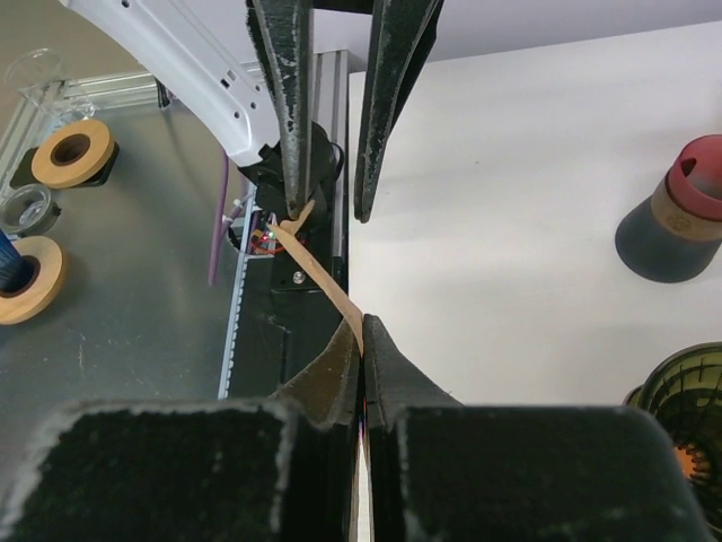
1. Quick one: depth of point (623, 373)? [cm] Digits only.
42
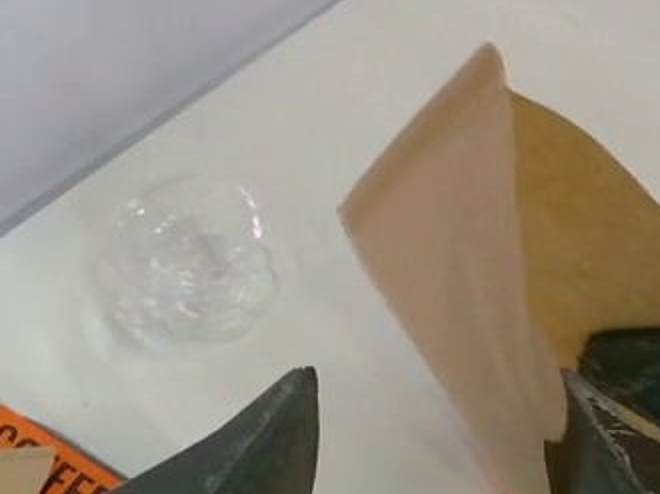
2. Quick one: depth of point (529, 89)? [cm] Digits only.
68
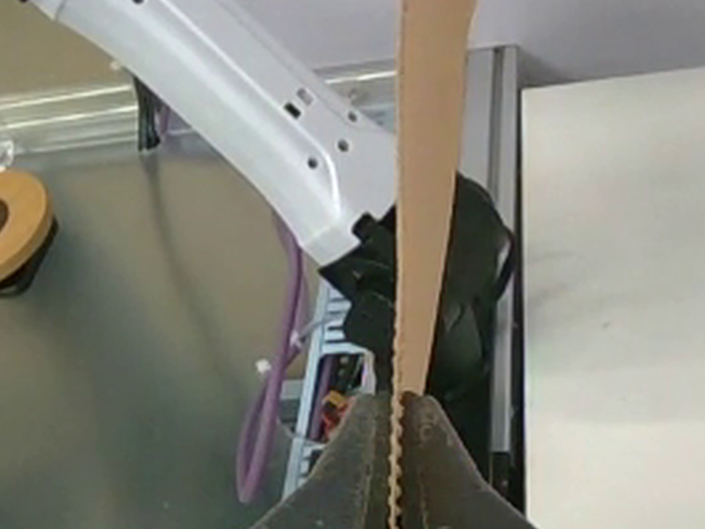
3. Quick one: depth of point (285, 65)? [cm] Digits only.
51
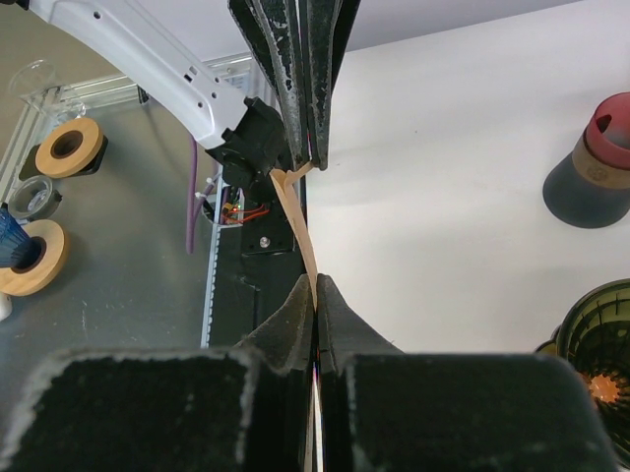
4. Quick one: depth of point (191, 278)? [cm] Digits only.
52
